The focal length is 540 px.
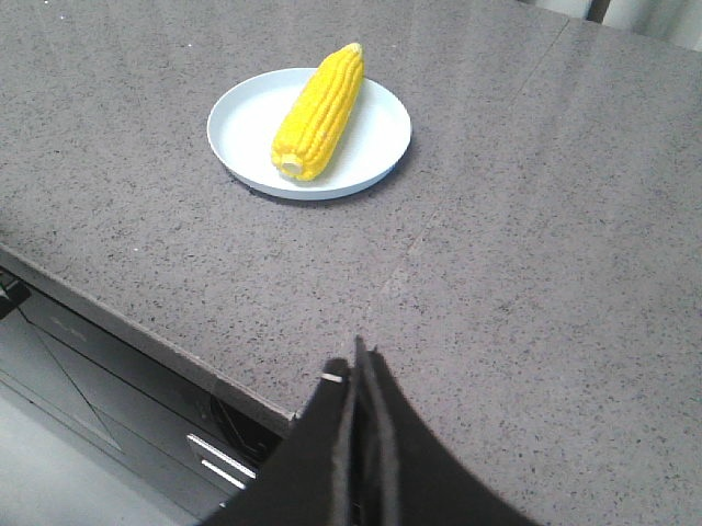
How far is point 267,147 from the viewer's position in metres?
0.493

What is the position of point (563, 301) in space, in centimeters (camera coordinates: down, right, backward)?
(3.8, 15.7, -39.5)

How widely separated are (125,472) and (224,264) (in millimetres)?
938

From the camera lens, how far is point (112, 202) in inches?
17.46

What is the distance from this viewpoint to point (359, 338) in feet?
1.193

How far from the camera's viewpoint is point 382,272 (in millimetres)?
406

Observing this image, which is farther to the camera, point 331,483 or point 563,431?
point 563,431

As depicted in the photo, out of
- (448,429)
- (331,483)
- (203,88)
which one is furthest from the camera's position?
(203,88)

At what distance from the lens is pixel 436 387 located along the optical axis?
34.6 centimetres

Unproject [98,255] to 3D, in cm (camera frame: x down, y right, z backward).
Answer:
(0.4, -18.6, -40.6)

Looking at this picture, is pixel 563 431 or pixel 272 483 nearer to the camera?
pixel 272 483

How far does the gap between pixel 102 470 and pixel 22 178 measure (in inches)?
35.08

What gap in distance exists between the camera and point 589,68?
60.9 cm

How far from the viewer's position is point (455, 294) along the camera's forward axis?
15.55 inches

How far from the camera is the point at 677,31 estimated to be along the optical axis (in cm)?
66.9

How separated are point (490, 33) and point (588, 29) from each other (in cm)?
12.7

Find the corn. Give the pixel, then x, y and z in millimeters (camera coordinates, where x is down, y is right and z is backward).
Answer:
[318,98], at (-131, -25, -465)

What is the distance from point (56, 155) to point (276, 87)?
0.212 metres
